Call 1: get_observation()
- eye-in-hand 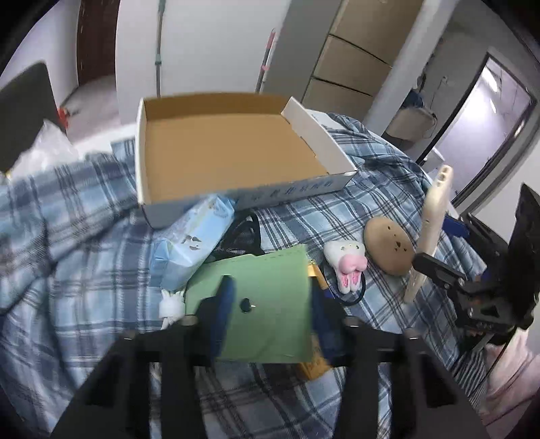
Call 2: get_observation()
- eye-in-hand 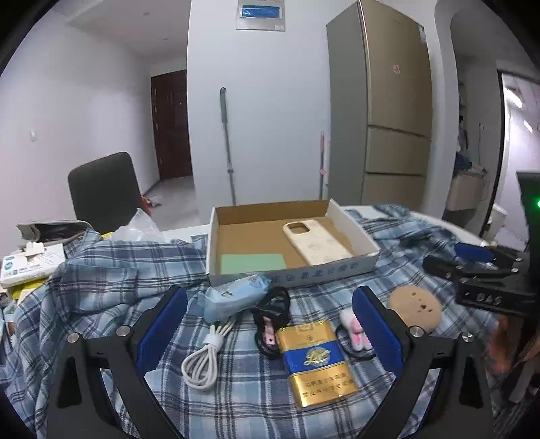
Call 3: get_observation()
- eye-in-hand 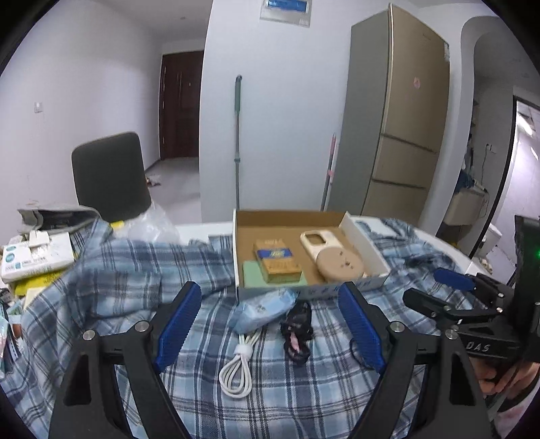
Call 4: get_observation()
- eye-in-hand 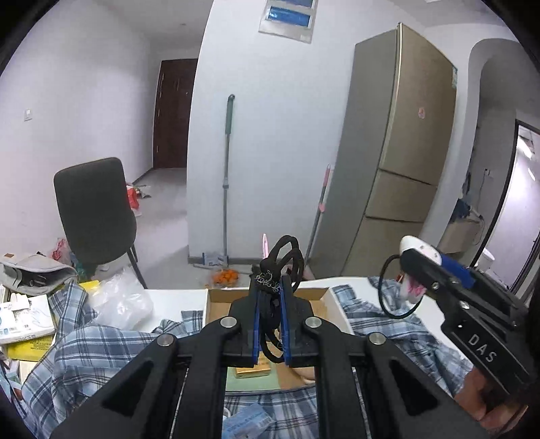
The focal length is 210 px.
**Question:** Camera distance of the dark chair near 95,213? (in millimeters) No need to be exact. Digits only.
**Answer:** 658

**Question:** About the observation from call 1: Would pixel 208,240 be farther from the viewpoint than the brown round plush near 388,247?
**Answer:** Nope

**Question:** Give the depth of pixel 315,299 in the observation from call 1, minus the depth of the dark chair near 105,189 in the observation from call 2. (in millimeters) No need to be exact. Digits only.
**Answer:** -604

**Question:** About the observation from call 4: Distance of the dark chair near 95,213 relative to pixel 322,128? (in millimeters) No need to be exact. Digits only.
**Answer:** 1323

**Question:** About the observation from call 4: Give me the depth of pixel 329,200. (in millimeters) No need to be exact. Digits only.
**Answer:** 1386

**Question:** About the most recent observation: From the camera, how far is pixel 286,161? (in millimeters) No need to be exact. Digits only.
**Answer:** 1250

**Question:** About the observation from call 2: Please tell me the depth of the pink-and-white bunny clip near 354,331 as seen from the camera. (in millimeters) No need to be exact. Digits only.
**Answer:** 180

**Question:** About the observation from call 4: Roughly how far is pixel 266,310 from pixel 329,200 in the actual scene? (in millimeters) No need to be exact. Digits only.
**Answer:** 1361

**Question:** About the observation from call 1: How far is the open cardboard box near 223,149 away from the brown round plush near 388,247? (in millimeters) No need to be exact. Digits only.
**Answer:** 230

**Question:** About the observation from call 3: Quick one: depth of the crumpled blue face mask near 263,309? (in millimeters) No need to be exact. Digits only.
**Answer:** 215

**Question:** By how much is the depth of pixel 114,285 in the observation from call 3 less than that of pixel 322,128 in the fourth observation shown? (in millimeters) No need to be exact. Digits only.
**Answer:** 974

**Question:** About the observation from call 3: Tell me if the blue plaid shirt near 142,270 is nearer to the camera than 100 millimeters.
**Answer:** Nope

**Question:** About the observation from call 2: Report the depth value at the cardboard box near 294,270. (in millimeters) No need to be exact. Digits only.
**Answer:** 246

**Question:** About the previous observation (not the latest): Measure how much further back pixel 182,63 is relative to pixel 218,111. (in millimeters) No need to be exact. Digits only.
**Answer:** 1475

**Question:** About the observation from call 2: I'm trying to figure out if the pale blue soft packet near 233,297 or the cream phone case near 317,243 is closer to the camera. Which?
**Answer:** pale blue soft packet

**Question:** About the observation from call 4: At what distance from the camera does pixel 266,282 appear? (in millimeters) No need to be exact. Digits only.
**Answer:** 120

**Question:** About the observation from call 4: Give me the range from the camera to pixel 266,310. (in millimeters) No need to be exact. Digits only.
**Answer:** 111

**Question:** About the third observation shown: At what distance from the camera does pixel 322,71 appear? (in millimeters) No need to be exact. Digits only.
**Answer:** 1034

